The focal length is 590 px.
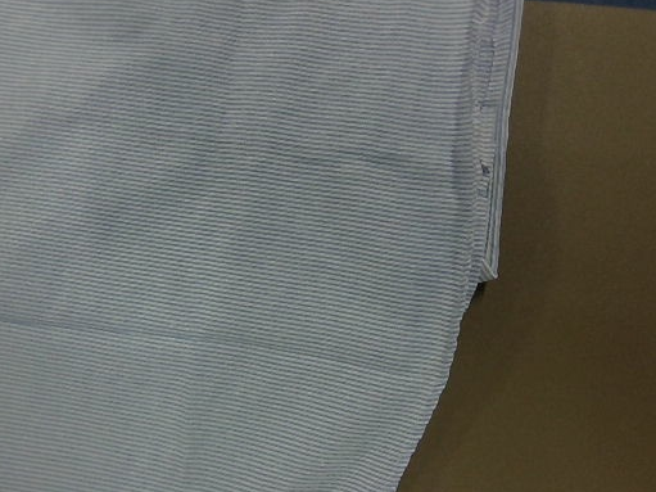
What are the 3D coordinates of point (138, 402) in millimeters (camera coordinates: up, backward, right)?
(-79, -294, -96)

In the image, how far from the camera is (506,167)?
31.1 centimetres

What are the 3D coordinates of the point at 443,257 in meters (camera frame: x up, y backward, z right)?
(-0.006, -0.294, 0.056)

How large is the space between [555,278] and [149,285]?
206 millimetres

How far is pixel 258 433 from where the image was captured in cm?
29.0

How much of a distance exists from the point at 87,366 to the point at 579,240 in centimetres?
25.8

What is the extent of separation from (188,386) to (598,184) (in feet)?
0.759

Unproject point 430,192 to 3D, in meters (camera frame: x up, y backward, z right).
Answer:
(0.026, -0.295, 0.050)

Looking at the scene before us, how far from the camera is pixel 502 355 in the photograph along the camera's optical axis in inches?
12.08

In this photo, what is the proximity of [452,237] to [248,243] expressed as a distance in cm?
10.1

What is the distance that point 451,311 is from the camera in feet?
0.957

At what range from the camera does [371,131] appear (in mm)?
295

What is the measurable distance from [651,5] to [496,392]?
8.31 inches

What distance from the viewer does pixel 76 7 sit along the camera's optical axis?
31.1cm

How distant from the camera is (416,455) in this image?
0.307 metres

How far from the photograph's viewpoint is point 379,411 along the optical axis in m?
0.289

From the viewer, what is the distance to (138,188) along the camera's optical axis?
0.982 ft

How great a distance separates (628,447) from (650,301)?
0.244 feet
